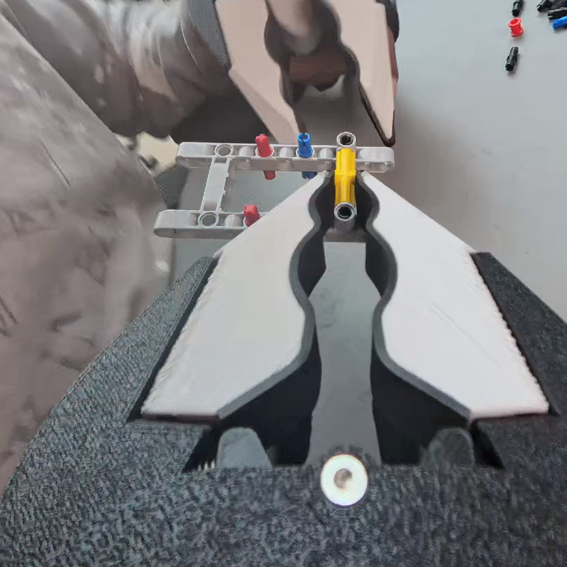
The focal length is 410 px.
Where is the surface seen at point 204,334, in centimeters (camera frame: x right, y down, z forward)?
(-1.4, 0.8, 8.2)

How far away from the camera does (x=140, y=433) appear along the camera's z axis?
0.07 meters

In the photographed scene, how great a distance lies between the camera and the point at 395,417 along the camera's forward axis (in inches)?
3.06

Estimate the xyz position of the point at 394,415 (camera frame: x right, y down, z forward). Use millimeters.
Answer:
(21, 23, 77)

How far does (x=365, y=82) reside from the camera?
16.5 cm

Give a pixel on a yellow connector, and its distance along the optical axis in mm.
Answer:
(343, 177), 138 mm

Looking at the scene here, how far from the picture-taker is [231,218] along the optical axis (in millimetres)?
150

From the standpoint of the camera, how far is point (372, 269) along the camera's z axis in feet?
0.36

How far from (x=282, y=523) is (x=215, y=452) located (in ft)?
0.06

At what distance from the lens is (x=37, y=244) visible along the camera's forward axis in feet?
0.92

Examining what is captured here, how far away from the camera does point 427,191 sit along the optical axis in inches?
8.16

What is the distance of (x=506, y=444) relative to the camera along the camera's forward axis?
60 mm
